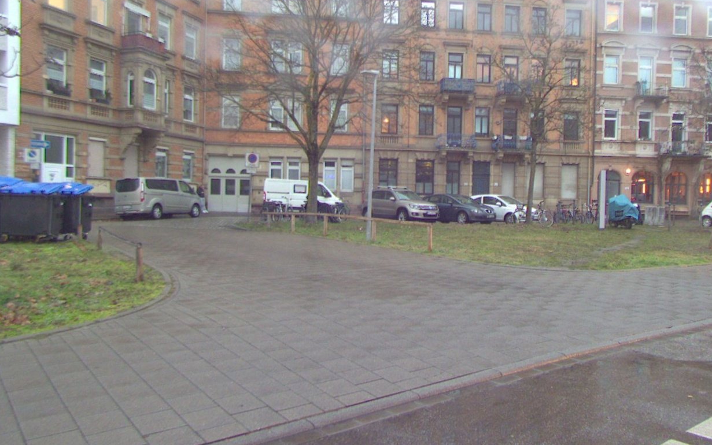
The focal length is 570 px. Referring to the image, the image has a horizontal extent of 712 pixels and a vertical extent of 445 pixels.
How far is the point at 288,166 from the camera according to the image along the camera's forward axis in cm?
3770

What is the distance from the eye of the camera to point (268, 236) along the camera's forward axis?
55.5ft

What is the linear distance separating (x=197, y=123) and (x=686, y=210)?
3410cm

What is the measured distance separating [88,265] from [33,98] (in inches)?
736

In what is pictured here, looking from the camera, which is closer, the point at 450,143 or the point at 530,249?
the point at 530,249

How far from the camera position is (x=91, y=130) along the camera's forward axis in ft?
93.4

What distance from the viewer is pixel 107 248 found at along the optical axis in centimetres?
1349

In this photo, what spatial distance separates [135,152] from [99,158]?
2593mm

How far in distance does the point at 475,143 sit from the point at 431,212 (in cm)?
1507

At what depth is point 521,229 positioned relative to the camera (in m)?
21.9

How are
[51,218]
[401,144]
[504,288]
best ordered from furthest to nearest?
1. [401,144]
2. [51,218]
3. [504,288]

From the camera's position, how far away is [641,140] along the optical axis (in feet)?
130

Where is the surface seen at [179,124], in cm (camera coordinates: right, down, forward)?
(-1065, -571, 3462)

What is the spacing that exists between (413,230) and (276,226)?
529 centimetres

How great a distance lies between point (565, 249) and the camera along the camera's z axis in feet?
49.6

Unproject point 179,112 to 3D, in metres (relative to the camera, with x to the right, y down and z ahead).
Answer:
(-10.61, -6.35, 34.59)

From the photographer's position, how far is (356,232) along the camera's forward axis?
62.0 ft

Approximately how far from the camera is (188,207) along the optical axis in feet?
96.5

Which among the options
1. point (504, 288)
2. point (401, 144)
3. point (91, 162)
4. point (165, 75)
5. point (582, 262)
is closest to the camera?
point (504, 288)

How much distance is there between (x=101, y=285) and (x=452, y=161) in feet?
119

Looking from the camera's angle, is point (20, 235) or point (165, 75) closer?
point (20, 235)

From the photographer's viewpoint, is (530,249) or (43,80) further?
(43,80)

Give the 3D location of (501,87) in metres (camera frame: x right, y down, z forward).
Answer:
(9.85, -8.80, 38.42)
